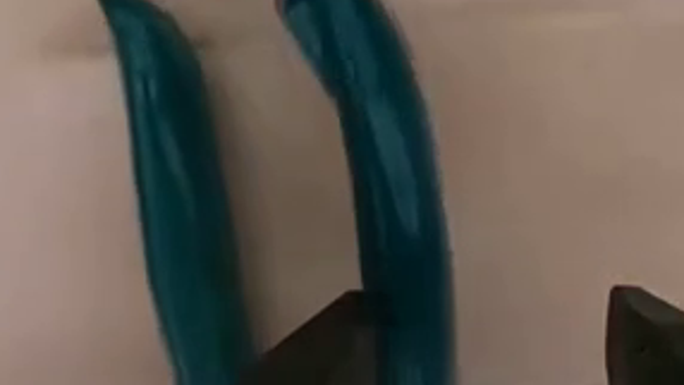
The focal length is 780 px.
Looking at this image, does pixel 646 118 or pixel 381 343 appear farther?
pixel 646 118

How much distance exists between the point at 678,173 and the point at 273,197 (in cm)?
7.2

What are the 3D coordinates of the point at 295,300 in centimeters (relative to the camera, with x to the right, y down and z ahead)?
(-0.8, 1.9, 13.7)

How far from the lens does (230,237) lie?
0.421ft

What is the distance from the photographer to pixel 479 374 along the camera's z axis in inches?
5.47

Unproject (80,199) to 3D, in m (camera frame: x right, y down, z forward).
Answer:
(-0.043, 0.001, 0.133)

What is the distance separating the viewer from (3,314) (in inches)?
5.36

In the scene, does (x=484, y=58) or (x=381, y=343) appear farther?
(x=484, y=58)

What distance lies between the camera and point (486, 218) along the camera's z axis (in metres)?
0.13

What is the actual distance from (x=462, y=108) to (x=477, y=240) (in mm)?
23

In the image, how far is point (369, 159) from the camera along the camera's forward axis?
111 millimetres

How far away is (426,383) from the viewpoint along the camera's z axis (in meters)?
0.12

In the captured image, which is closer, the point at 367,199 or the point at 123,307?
the point at 367,199

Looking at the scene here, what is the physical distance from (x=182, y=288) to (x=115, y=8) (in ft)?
0.14

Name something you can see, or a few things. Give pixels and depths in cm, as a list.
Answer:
- green-handled pruning shears [381,209]: 11.2 cm

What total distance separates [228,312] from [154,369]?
0.076 feet

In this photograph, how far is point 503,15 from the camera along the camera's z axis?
0.421 ft

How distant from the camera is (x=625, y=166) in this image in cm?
13.3
